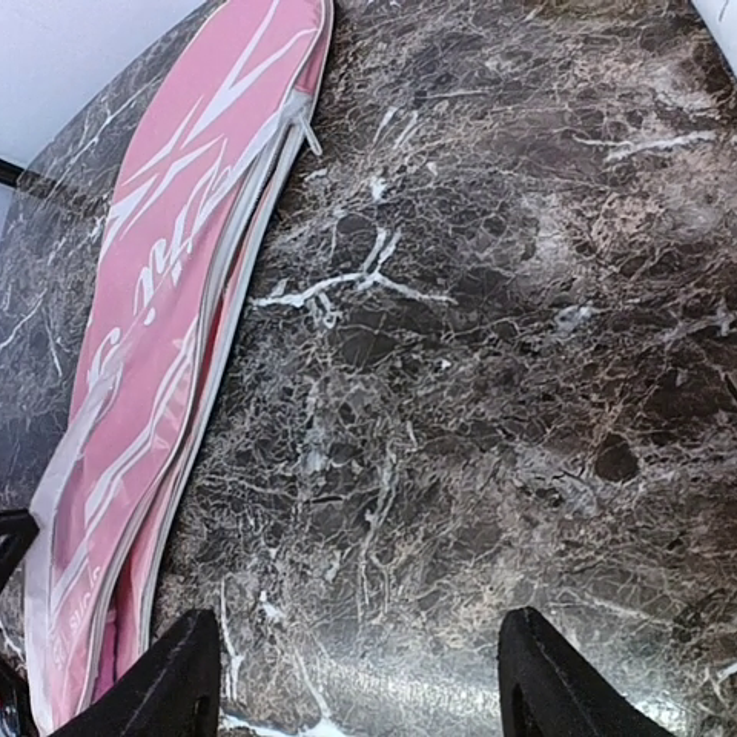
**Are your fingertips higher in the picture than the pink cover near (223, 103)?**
No.

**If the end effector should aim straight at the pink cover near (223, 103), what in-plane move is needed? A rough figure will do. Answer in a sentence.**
Move 0.09 meters left and 0.11 meters up to align with the pink cover near (223, 103).

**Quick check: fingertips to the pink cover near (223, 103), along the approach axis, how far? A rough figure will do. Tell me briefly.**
0.31 meters ahead.

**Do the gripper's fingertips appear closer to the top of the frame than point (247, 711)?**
Yes.

